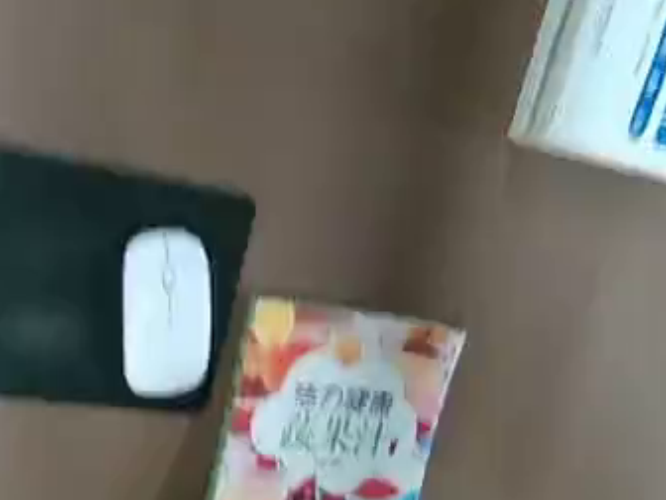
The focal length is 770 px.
Prompt: For this photo, is the surface at (591,477) or the surface at (294,84) closer to the camera?
Response: the surface at (294,84)

Prompt: how much farther is the book at (328,459) compared to the surface at (177,245)
Response: 9.6 centimetres

Prompt: Find the real distance, not the image one, between the surface at (177,245) and the book at (328,459).
Response: 20.8 centimetres

Prompt: In this photo, does the surface at (12,179) lie less than 80 centimetres from the point the shot was taken from?
Response: yep

Prompt: I'm trying to figure out if the surface at (270,429) or the surface at (84,175) is closer to the camera. Which?
Response: the surface at (84,175)

